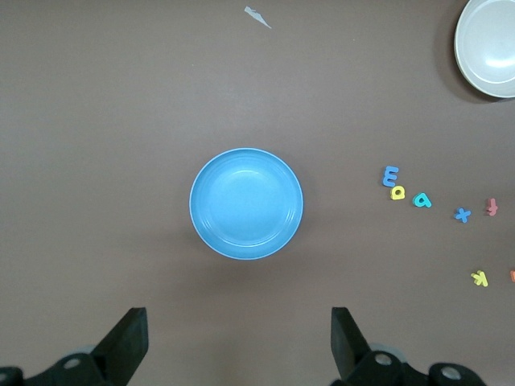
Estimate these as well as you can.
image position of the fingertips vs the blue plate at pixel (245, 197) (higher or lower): lower
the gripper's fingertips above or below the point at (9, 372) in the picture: above
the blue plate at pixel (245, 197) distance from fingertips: 40.0 cm
